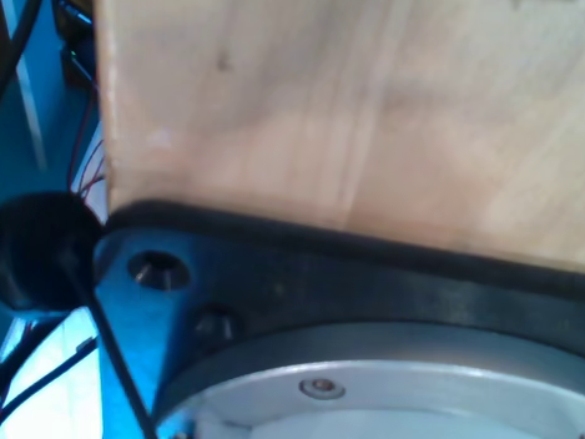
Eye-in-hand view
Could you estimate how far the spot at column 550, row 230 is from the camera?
4.8 inches
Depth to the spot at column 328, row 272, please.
5.0 inches
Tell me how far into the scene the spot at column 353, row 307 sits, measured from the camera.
5.2 inches
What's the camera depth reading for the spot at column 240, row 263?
5.0 inches
